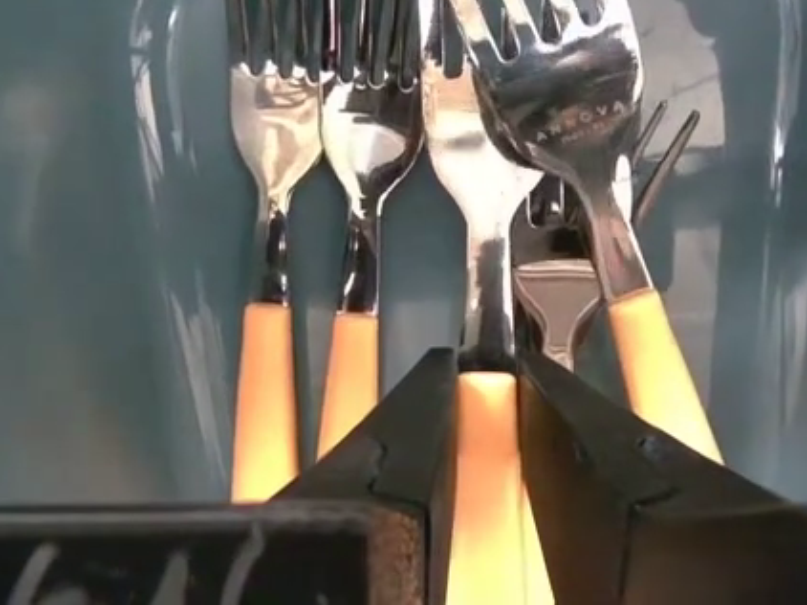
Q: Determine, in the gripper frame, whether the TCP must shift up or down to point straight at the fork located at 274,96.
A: Up
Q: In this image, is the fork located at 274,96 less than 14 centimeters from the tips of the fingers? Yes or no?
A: Yes
